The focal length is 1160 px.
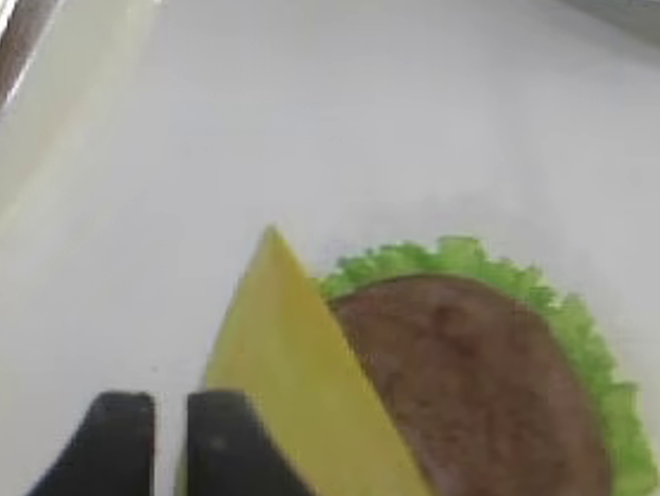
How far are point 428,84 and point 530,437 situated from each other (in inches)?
4.87

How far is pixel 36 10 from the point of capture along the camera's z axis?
0.409 metres

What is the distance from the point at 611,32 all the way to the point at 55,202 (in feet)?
0.625

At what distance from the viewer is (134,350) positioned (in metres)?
0.376

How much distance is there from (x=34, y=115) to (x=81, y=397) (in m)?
0.102

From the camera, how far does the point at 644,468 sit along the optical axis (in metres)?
0.294

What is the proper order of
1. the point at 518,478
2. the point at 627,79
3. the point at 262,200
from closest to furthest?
the point at 518,478 < the point at 627,79 < the point at 262,200

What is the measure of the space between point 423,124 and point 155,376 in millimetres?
116

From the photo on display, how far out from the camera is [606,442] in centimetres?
29.2

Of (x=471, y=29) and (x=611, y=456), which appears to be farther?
(x=471, y=29)

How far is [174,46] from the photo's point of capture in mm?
399

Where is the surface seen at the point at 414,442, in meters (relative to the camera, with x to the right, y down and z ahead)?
(0.021, 0.049, 0.295)

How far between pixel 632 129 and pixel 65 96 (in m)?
0.191

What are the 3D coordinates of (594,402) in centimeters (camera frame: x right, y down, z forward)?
(6.3, 3.8, 29.4)

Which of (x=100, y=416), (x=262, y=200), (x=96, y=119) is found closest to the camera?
(x=100, y=416)

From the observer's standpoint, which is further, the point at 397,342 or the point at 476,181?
the point at 476,181

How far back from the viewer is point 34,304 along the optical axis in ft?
1.295

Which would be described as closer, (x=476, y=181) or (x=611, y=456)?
(x=611, y=456)

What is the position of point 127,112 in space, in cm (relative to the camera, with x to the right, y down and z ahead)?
(-7.1, -4.7, 39.9)

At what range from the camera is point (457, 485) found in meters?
0.289

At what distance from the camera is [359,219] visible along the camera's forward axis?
35.9 centimetres

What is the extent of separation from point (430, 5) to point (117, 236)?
0.417 ft

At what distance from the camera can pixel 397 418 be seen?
11.71 inches
